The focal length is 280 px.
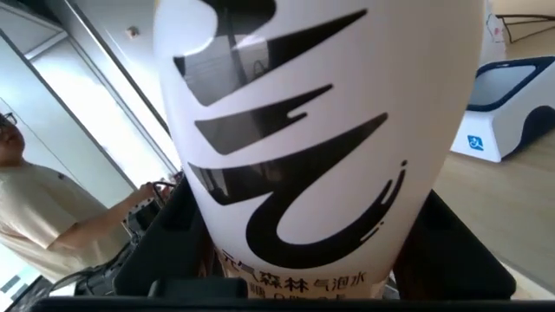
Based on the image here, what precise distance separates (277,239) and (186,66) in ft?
0.140

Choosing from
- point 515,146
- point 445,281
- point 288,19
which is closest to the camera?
point 288,19

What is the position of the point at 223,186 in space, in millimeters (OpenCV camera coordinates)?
(-12, 7, 62)

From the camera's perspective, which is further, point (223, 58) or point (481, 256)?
point (481, 256)

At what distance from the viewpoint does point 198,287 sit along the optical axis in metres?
0.061

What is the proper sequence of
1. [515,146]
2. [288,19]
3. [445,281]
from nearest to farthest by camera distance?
[288,19] → [445,281] → [515,146]

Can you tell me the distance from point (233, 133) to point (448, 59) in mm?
41

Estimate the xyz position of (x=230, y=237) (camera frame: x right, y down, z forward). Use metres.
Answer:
(-0.012, 0.020, 0.072)

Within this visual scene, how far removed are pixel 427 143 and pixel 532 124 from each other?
0.332 meters

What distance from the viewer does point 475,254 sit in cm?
7.2

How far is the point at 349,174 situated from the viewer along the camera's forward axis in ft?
0.188

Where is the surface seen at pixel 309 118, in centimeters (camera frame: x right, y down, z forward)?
(0.6, -0.7, 5.1)

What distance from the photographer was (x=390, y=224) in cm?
6.8

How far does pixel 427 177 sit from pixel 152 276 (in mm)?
68

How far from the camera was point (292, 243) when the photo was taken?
0.067 metres

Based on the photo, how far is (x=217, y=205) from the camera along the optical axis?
6.7 centimetres

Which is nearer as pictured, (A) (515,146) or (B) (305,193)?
(B) (305,193)

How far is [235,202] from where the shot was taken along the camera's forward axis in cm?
6.4

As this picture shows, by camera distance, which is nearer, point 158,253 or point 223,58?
point 223,58

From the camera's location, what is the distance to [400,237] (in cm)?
7.5

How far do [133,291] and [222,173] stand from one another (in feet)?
0.110

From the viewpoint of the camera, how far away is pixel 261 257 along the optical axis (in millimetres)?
72
